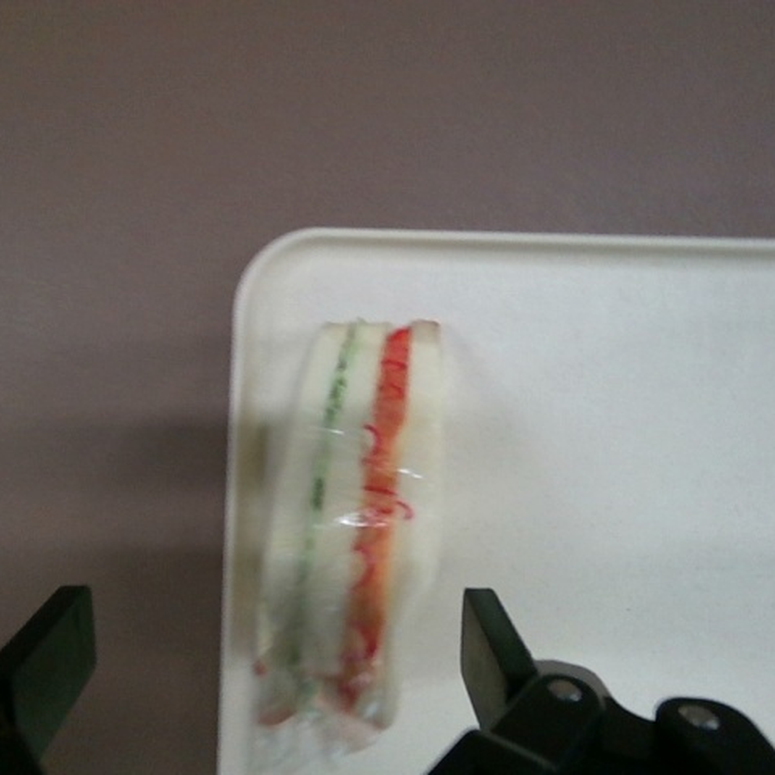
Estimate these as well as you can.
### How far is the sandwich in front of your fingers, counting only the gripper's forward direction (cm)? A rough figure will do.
About 6 centimetres.

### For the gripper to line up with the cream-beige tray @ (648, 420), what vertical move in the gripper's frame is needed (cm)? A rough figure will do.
3 centimetres up.

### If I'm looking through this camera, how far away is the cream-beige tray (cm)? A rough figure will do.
About 25 centimetres.

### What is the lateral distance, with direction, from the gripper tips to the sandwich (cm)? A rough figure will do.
2 centimetres to the right.

